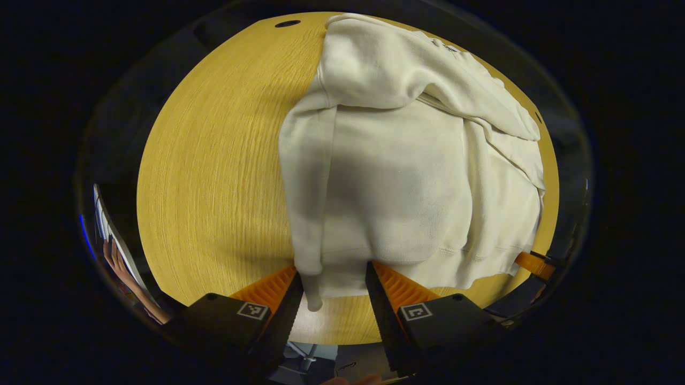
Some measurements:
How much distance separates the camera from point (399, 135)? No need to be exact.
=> 6 in
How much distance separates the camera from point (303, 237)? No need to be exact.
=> 6 in
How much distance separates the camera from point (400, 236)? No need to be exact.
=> 6 in
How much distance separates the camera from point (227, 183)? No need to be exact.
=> 6 in
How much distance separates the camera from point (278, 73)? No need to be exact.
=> 6 in
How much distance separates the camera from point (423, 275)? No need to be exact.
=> 6 in
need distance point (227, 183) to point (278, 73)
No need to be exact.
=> 6 in
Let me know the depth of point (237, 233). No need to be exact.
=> 6 in
